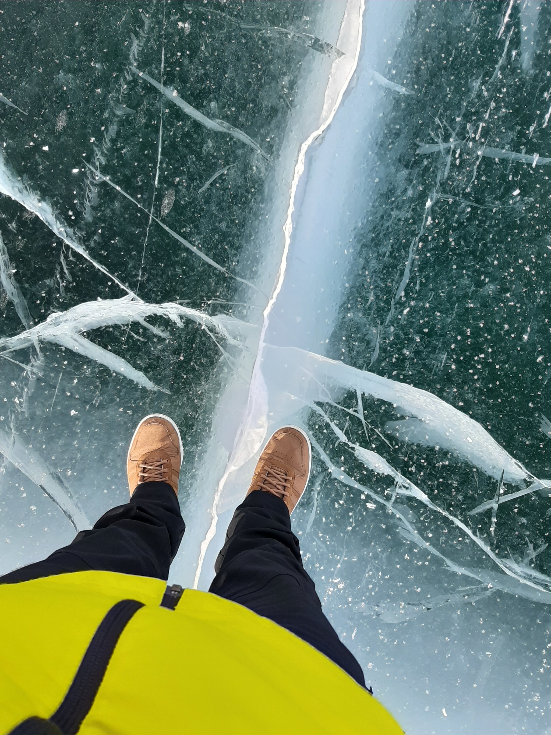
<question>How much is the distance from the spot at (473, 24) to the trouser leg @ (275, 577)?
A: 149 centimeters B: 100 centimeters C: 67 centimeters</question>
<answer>B: 100 centimeters</answer>
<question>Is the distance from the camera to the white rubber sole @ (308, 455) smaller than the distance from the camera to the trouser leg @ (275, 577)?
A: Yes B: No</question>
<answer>B: No</answer>
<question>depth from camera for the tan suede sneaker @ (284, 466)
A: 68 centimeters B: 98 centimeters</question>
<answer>B: 98 centimeters</answer>
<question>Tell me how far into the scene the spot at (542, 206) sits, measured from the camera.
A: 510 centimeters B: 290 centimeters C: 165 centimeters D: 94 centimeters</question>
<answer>D: 94 centimeters</answer>
